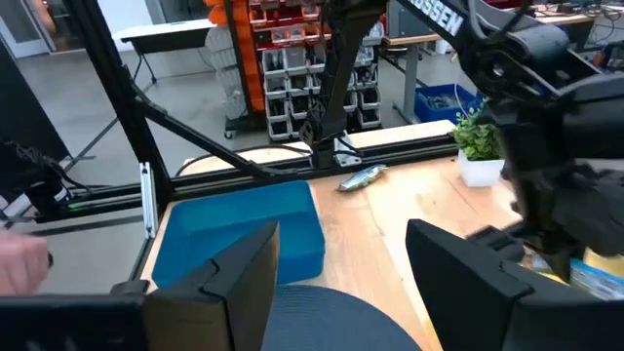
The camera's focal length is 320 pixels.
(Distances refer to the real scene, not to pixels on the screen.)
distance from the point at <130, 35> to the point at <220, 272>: 486.3 centimetres
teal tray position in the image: <226, 219>
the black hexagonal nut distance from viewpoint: Black hexagonal nut not found
